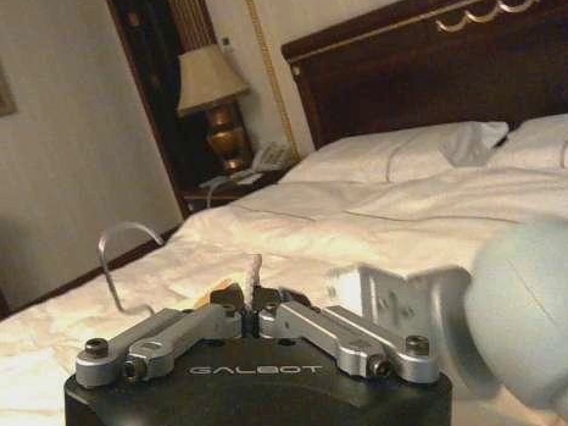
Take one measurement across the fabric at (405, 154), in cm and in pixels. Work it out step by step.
Real span ~ 80.6 cm
Opposite edges: (291, 170), (497, 143)
Span in the image = sqrt((497 - 291)**2 + (170 - 143)**2) = 208 px
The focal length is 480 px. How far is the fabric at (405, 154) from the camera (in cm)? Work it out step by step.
Depth = focal length * real span / span in the image = 480 * 80.6 / 208 = 186.0 cm
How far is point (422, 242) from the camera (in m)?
1.04
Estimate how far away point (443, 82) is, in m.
1.89
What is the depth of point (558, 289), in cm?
20.8
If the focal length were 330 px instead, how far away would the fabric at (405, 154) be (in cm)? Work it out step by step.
Depth = focal length * real span / span in the image = 330 * 80.6 / 208 = 127.9 cm
